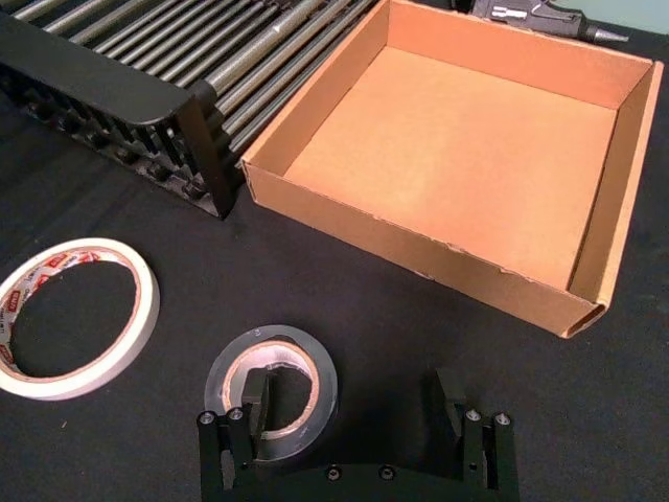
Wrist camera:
Distance of the white tape @ [73, 313] from the lens?
Answer:
It's about 23.2 cm away.
Distance of the spot at pixel [496, 393] from the lens?
Answer:
It's about 20.0 cm away.
Distance of the spot at pixel [264, 184] from the lens?
Answer:
It's about 24.4 cm away.
Distance of the spot at pixel [561, 45] from the lens?
Answer:
It's about 28.8 cm away.
Distance of the spot at pixel [150, 452] from the lens?
Answer:
It's about 19.2 cm away.
Distance of the spot at pixel [364, 212] from the lens?
Answer:
It's about 21.6 cm away.
Depth comparison between the spot at pixel [75, 310] and the spot at pixel [184, 428]: which is farther?
Answer:
It would be the spot at pixel [75, 310].
Please estimate how far the spot at pixel [264, 184] lies from the white tape @ [73, 313].
Answer:
About 13.1 cm, straight-line.
